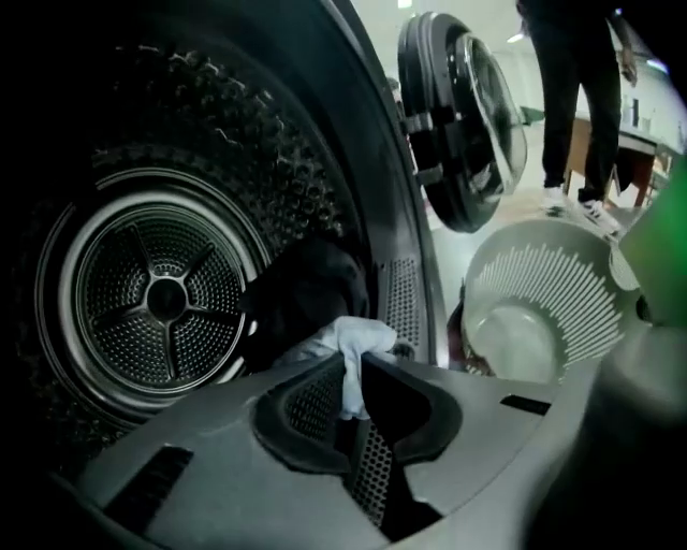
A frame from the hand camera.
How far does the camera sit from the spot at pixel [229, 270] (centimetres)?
approx. 38.7 cm
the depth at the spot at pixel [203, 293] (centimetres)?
approx. 32.2 cm
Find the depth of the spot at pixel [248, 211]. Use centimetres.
approx. 38.7 cm
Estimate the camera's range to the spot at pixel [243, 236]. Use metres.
approx. 0.404 m
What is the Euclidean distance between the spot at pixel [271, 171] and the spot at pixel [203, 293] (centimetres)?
approx. 32.8 cm
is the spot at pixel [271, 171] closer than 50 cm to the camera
yep
